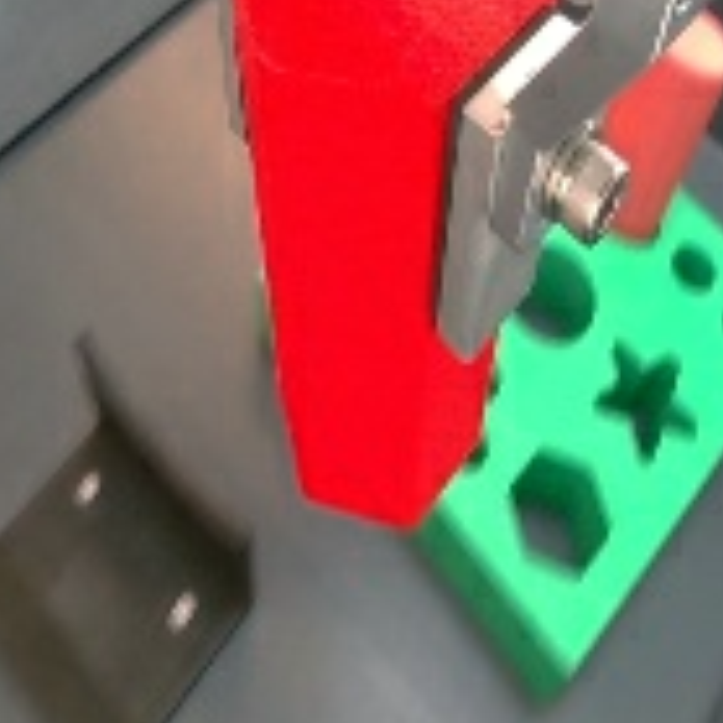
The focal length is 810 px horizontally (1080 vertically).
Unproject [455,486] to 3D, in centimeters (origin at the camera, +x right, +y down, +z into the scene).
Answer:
(4.7, 4.7, 41.5)

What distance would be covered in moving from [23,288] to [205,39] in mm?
198

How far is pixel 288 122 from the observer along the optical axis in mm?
114

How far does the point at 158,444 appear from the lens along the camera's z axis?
1.317 feet

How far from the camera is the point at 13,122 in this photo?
0.534m

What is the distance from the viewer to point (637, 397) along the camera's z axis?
0.477m

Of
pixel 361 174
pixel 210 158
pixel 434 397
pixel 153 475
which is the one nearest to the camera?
pixel 361 174

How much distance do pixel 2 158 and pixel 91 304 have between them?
112 millimetres

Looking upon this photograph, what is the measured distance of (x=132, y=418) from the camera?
404mm

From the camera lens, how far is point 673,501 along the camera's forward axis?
42.5 cm

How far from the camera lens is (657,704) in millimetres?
433

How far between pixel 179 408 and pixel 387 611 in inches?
5.89

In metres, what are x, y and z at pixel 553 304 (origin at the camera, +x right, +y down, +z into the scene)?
(0.119, -0.027, 0.509)

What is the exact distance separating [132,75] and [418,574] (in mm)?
334

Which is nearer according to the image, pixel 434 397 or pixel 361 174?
pixel 361 174

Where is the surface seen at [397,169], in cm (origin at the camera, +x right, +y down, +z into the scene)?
(0.5, -2.1, 11.6)

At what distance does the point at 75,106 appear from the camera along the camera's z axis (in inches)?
21.96

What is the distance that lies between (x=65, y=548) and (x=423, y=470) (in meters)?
0.315

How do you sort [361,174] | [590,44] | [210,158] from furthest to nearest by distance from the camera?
[210,158] > [361,174] > [590,44]

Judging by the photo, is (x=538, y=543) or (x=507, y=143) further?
(x=538, y=543)

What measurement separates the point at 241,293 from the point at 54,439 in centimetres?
13.0

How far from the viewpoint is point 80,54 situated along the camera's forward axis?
1.832 ft

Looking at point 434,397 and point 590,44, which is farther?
point 434,397
